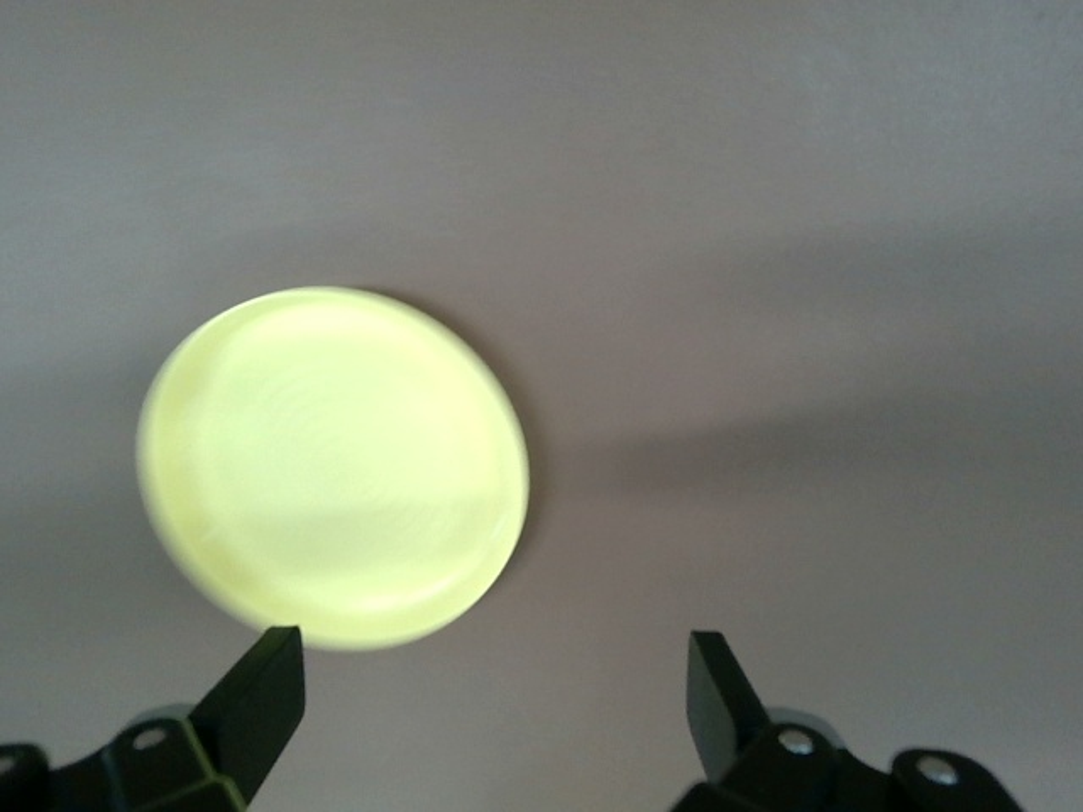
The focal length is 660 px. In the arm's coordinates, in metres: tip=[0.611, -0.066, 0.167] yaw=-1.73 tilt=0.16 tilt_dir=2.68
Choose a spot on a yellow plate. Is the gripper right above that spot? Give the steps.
Yellow plate: at (332, 449)
Spot straight below the gripper: (535, 443)
Gap right in the image ~ -0.100 m
Gap up in the image ~ -0.002 m
Image right, in the arm's axes = (cos(yaw), sin(yaw)) = (cos(-1.73), sin(-1.73)) = (-0.159, -0.987)
Image up, in the arm's axes = (-sin(yaw), cos(yaw)) = (0.987, -0.159)
Move = gap right * image right + gap up * image up = -0.100 * (-0.159, -0.987) + (-0.002) * (0.987, -0.159) = (0.014, 0.099) m
Goal = tip + move = (0.611, -0.066) + (0.014, 0.099) = (0.625, 0.033) m
Distance to move = sqrt(0.014**2 + 0.099**2) = 0.100 m
Lined up (within 0.02 m)? 0.100 >= 0.02, so no
